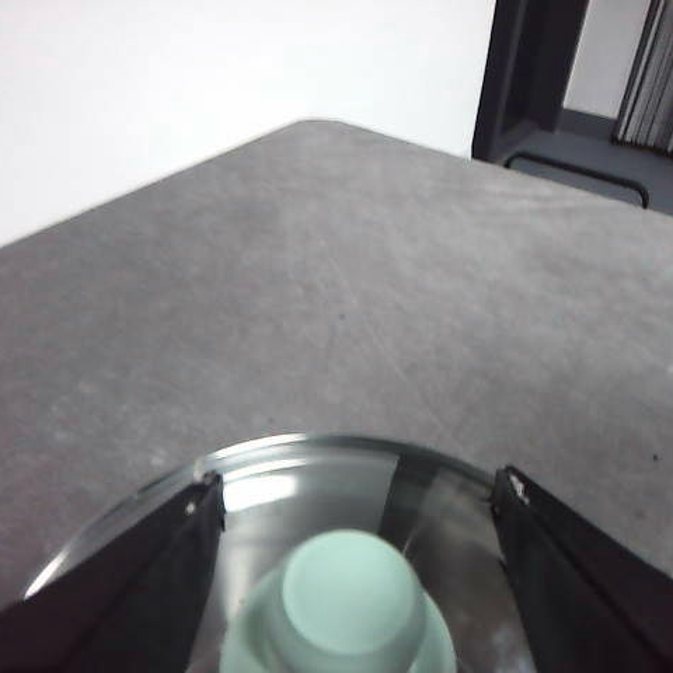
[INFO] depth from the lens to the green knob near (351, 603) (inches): 5
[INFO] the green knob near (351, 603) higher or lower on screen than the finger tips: lower
